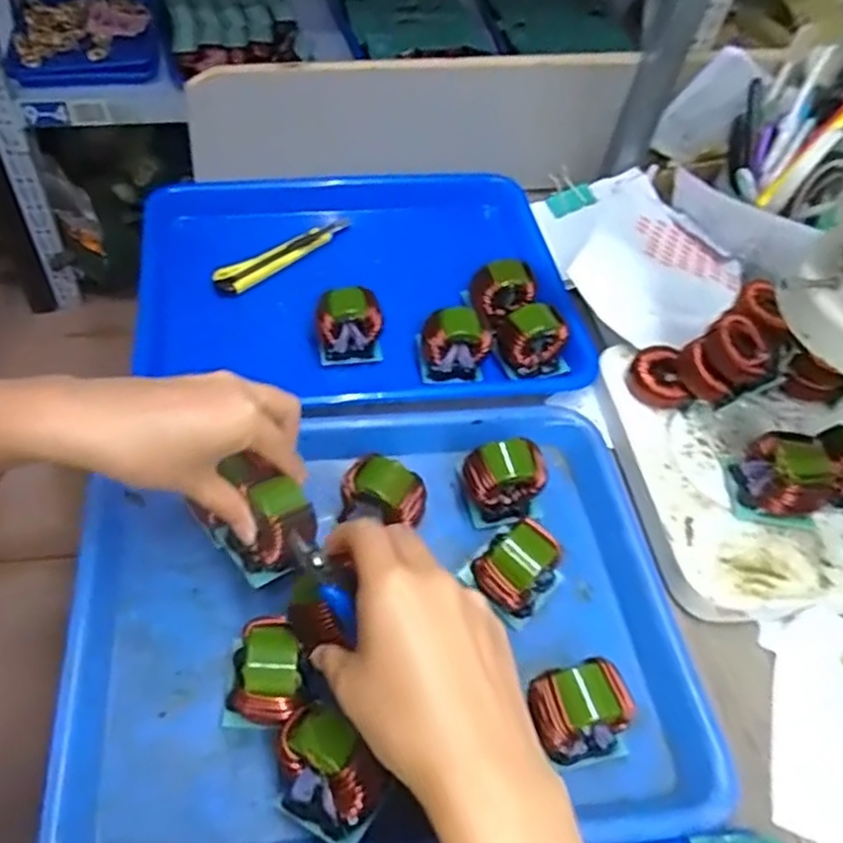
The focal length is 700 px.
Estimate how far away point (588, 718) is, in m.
0.336
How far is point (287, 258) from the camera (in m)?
0.586
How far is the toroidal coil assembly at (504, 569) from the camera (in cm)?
40.4
